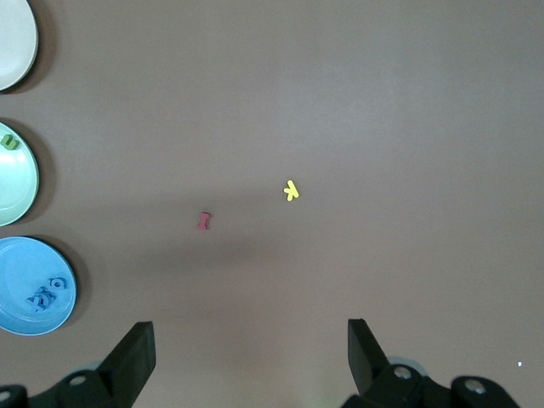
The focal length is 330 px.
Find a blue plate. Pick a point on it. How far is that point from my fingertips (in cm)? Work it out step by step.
Where the fingertips would meet: pixel (252, 325), depth ≈ 16.4 cm
Blue plate: pixel (38, 292), depth ≈ 62.9 cm
Ahead = object depth − fingertip depth = 62.9 − 16.4 = 46.5 cm
Right of the fingertips ≈ -44.4 cm
Down from the fingertips ≈ 10.9 cm
Straight-line distance = √(ahead² + right² + down²) = √(46.5² + (-44.4)² + 10.9²) = 65.2 cm
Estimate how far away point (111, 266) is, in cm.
62.9
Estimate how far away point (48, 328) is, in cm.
62.8
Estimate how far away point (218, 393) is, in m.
0.67
